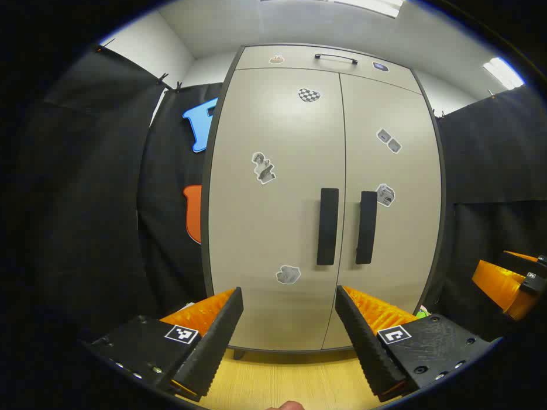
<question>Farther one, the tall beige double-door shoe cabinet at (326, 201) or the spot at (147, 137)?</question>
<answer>The farther one is the spot at (147, 137).</answer>
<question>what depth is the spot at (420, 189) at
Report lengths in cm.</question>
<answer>Close to 30.2 centimetres.</answer>
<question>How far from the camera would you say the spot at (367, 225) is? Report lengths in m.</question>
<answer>Looks like 0.281 metres.</answer>
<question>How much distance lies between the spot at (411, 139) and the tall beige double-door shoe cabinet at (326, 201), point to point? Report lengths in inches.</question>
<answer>~10.4 inches</answer>
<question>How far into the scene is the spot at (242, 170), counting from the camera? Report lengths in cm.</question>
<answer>32.1 centimetres, roughly.</answer>
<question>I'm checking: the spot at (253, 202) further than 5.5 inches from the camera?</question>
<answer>Yes</answer>
